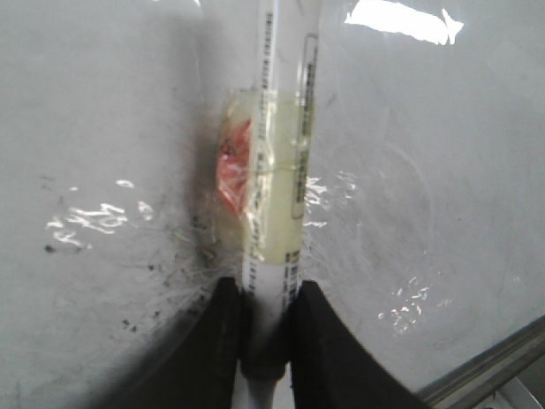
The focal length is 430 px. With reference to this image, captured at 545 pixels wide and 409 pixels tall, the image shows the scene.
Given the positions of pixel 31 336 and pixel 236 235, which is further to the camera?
pixel 236 235

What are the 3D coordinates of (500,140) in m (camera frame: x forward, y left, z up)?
(0.243, -0.126, 0.036)

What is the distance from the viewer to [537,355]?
0.261m

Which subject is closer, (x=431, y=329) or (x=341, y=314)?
(x=341, y=314)

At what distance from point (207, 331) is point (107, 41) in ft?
0.245

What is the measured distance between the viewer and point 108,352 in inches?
4.34

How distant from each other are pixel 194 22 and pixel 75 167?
0.174 ft

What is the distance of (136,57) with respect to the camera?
113 mm

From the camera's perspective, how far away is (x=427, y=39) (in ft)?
0.643

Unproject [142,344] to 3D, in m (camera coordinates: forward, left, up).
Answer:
(0.116, 0.034, -0.037)

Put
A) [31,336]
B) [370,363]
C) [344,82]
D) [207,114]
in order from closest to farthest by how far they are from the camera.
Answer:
[370,363]
[31,336]
[207,114]
[344,82]

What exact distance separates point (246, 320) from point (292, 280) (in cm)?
1.4

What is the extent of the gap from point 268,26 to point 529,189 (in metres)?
0.238

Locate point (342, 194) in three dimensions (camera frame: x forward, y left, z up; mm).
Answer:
(163, -26, 4)

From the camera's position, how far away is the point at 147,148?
0.377 feet

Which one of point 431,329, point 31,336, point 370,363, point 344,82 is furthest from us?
point 431,329

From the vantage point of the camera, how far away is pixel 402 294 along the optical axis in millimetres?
187

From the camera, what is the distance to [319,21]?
9.2 cm

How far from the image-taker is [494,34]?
0.235 meters

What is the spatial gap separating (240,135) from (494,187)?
0.184m

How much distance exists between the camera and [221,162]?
0.373ft

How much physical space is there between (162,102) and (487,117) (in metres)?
0.185

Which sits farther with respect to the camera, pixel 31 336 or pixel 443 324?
pixel 443 324
